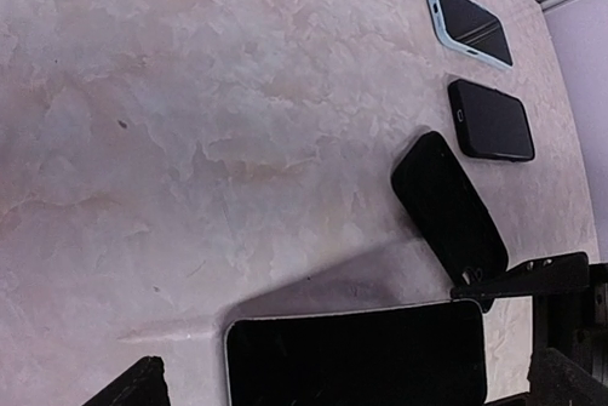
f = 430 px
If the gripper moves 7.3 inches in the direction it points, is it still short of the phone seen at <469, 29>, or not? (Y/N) Y.
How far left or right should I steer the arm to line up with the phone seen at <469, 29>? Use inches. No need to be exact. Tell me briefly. 5 inches right to line up with the phone seen at <469, 29>.
